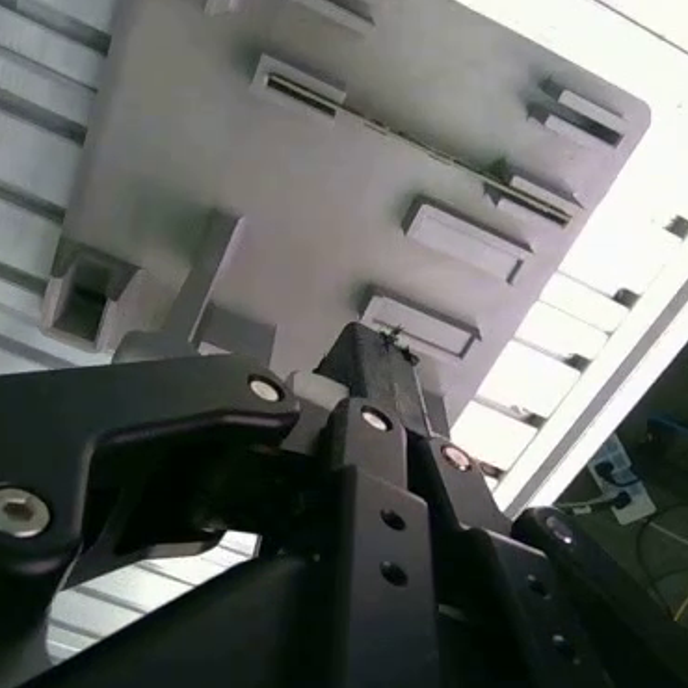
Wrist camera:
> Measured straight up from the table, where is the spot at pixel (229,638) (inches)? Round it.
11in
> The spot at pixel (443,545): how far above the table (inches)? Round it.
10in
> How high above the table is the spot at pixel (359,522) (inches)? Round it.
10in
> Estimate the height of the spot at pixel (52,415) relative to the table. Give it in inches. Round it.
10in
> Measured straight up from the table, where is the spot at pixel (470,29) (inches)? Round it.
0in
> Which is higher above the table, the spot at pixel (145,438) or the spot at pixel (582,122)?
the spot at pixel (145,438)
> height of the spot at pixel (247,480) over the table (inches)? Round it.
9in
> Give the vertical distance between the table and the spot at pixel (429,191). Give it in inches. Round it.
0in
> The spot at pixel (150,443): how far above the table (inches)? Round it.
10in
